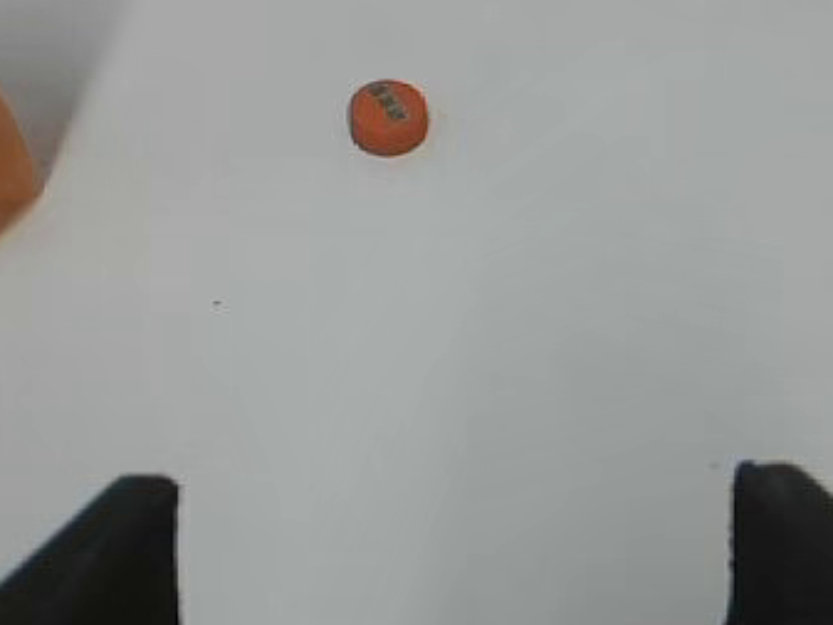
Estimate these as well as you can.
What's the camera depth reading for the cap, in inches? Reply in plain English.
About 17 inches from the camera.
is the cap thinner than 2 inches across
Yep.
